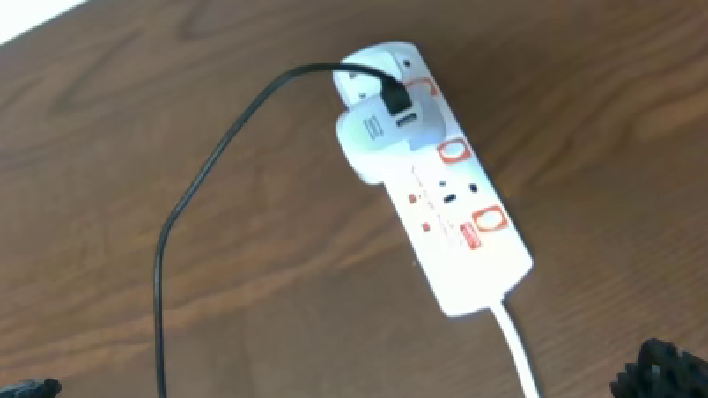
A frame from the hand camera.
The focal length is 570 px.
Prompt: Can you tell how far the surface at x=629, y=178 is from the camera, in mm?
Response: Around 397 millimetres.

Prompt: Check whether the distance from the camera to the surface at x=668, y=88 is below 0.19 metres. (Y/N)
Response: N.

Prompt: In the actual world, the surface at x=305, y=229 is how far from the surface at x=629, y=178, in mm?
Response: It comes to 227 millimetres.

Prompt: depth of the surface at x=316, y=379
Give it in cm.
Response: About 39.0 centimetres from the camera.

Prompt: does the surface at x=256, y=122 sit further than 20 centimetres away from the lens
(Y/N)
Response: Y.

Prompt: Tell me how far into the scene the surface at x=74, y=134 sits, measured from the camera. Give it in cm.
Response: The surface at x=74, y=134 sits about 49.6 centimetres away.

